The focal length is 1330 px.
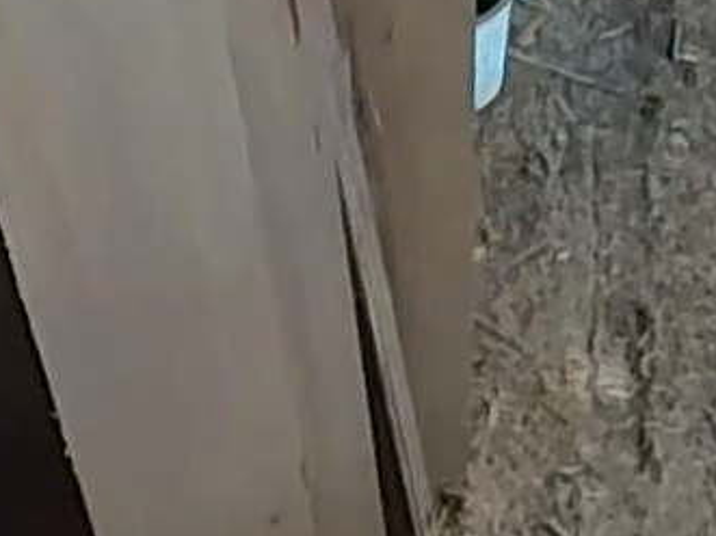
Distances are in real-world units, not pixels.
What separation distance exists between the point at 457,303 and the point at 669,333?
32.8 centimetres

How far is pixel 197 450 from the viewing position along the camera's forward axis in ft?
3.605

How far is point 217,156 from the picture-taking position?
94.1cm

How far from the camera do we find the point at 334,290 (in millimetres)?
1060

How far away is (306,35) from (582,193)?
0.744 metres

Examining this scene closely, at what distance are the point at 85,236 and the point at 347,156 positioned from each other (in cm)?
22.3

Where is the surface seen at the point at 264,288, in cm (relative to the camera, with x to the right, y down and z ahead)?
(-7.2, 1.6, 103.1)

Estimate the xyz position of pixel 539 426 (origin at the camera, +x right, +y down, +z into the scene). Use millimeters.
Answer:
(193, 169, 1421)

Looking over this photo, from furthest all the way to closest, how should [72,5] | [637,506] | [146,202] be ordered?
1. [637,506]
2. [146,202]
3. [72,5]

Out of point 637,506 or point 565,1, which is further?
point 565,1

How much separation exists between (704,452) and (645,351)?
0.129 metres

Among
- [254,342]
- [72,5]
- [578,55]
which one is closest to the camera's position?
[72,5]

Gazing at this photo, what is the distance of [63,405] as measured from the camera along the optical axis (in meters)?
1.033

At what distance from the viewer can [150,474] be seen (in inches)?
43.09

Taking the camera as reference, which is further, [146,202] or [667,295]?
[667,295]

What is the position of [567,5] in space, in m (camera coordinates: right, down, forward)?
(0.282, -0.354, 1.780)

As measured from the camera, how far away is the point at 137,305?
39.42 inches

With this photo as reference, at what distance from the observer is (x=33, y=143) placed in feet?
2.965

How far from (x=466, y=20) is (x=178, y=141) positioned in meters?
0.288

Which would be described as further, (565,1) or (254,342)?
(565,1)

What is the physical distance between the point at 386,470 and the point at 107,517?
264 mm

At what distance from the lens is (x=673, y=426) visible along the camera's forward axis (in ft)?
4.689

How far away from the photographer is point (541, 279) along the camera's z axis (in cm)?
152.4
